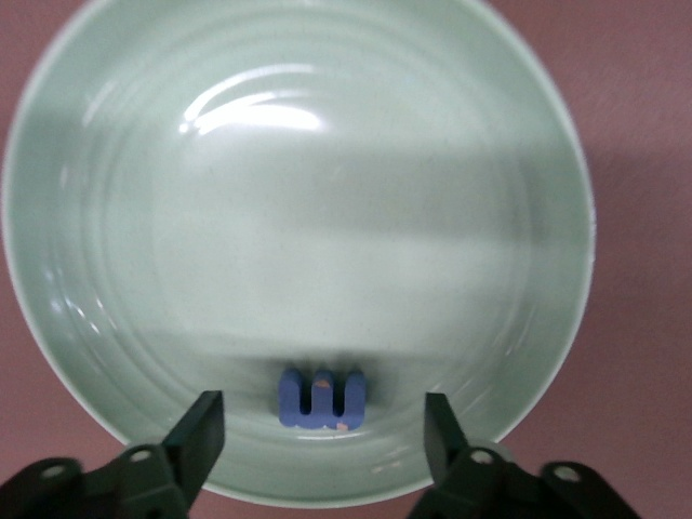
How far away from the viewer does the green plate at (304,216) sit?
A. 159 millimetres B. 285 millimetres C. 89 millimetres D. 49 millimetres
A.

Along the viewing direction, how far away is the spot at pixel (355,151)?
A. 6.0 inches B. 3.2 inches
A.

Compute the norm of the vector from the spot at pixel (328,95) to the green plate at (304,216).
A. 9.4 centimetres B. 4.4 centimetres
B.

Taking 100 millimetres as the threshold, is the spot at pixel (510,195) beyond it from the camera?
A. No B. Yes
B.

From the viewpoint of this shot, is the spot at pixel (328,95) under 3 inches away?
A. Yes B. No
B.

